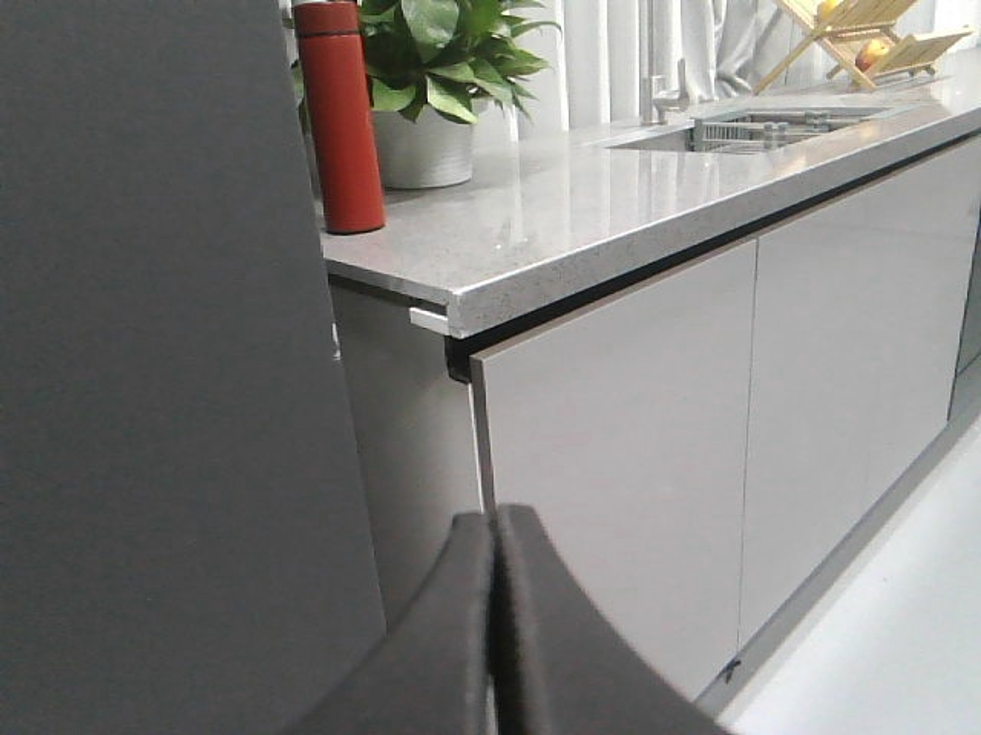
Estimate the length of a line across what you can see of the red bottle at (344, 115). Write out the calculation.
Actual size ≈ 6.0 cm
Opposite edges: (311, 121), (369, 112)
Size in pixels = √((369 - 311)² + (121 - 112)²) = 59 px
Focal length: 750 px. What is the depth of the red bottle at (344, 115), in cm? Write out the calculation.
Distance = focal length · actual size / size in pixels = 750 · 6.0 / 59 = 76.3 cm
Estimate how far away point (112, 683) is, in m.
0.424
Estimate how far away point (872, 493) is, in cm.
146.7
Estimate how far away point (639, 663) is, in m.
0.074
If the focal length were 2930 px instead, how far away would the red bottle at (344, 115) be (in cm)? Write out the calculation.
Distance = focal length · actual size / size in pixels = 2930 · 6.0 / 59 = 298.0 cm
